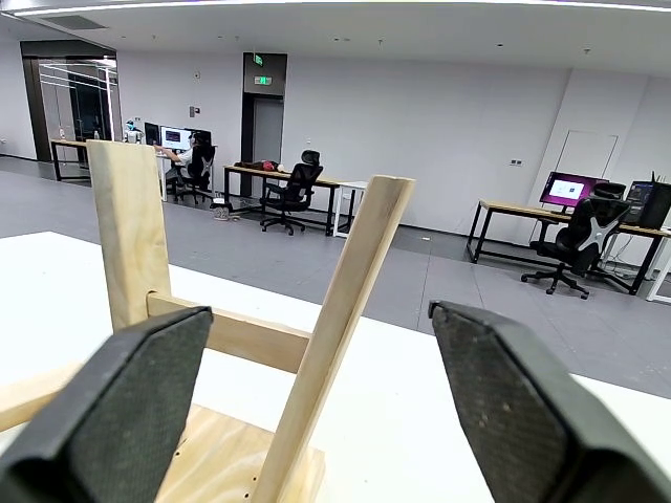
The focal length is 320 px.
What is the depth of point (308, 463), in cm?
22.9
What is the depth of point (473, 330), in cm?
7.4
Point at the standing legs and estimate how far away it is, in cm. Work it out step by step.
Location: (340, 334)
Edges: (312, 333), (347, 347)
Apparent span = √((347 - 312)² + (347 - 333)²) = 38 px
True span ≈ 1.9 cm
Depth = focal length · true span / apparent span = 320 · 1.9 / 38 = 16.0 cm
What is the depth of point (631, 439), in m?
0.046
